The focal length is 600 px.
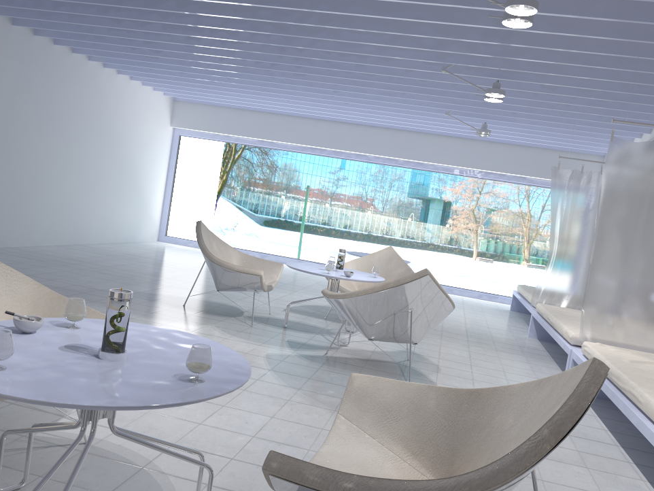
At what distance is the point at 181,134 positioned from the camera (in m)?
10.5

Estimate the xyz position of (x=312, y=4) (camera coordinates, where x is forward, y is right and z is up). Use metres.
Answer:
(4.44, -0.11, 1.77)

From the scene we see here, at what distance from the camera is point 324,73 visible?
6571mm

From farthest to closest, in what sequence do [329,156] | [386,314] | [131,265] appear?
[329,156]
[131,265]
[386,314]

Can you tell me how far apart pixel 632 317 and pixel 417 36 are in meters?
2.74

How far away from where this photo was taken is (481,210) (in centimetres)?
1107

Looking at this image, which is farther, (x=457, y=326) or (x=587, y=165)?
(x=587, y=165)

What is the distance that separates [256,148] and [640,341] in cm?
882

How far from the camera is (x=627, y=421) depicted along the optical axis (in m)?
3.82

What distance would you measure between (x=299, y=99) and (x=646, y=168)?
16.9 ft

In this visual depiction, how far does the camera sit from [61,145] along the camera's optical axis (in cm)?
769

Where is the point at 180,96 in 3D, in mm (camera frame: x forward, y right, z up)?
(9916, -2407, 2441)

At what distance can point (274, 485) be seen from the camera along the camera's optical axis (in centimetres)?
137

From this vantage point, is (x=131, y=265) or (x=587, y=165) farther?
(x=587, y=165)

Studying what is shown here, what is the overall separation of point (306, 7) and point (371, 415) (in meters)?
3.38

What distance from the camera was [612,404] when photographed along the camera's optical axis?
13.7 ft

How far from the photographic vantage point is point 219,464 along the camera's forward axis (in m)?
2.30

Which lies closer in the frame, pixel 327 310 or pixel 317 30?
pixel 317 30

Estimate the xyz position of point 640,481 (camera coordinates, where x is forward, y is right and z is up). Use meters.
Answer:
(2.82, 1.47, -1.10)

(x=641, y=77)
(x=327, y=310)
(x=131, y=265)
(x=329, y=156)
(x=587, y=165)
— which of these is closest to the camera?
(x=641, y=77)

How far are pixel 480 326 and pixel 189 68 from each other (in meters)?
4.76

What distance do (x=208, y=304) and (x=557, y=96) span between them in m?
4.02

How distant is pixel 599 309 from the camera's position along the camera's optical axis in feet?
14.3
